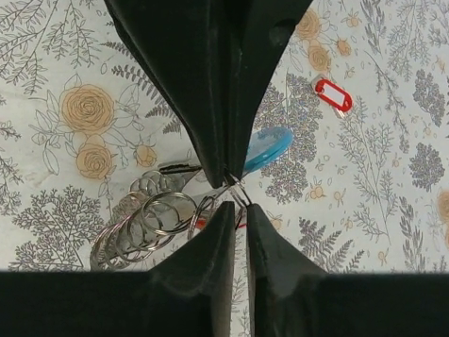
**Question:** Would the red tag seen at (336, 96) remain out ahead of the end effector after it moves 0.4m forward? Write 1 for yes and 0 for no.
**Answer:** 0

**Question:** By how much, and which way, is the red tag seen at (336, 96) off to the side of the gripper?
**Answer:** 3.9in right.

